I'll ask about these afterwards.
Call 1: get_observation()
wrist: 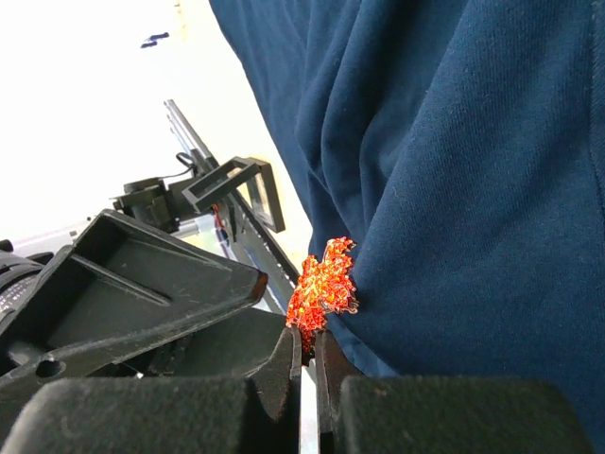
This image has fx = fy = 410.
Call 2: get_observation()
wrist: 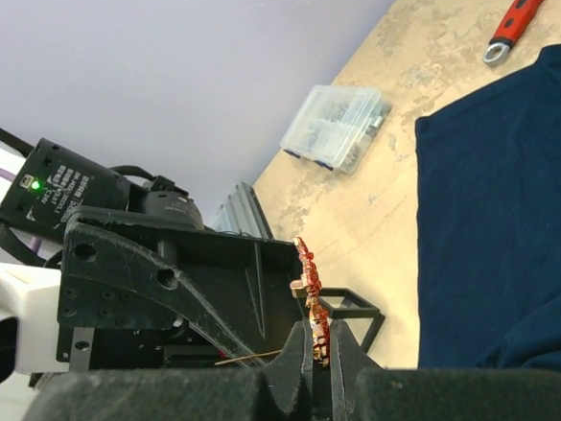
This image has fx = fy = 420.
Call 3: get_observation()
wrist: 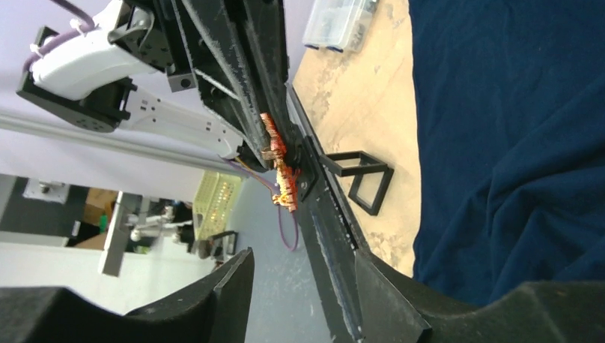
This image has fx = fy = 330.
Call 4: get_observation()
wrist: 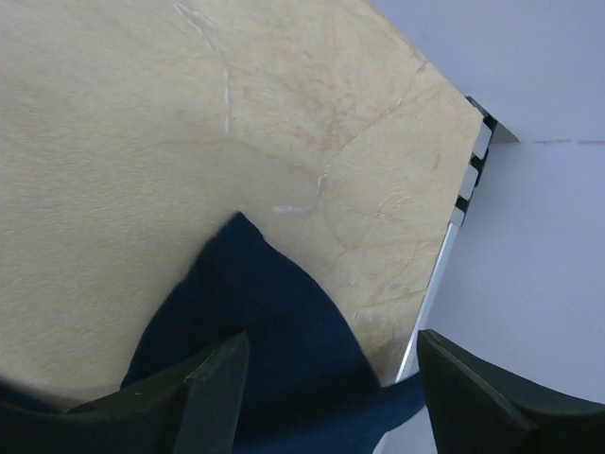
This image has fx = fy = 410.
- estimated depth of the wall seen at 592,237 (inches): 8.5
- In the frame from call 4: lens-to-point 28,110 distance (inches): 4.5
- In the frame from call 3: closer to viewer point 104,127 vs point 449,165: point 449,165
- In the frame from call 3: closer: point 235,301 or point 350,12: point 235,301
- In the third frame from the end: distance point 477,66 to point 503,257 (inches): 11.1
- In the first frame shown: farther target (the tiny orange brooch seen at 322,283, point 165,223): point 165,223
